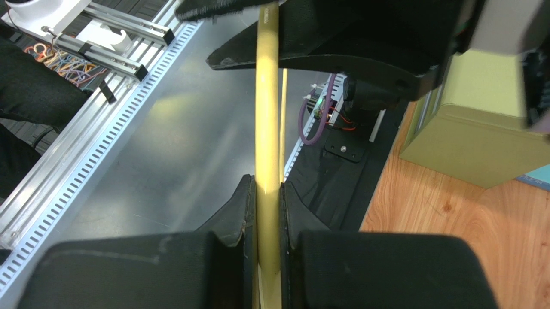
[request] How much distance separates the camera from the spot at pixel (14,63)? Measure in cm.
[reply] 71.0 cm
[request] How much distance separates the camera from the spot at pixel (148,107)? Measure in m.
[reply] 0.591 m
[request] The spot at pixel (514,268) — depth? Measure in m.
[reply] 0.417 m
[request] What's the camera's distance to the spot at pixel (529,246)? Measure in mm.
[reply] 426 mm
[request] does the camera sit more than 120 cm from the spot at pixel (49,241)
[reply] no
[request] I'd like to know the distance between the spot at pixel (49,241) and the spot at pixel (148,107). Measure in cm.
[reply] 30.9 cm
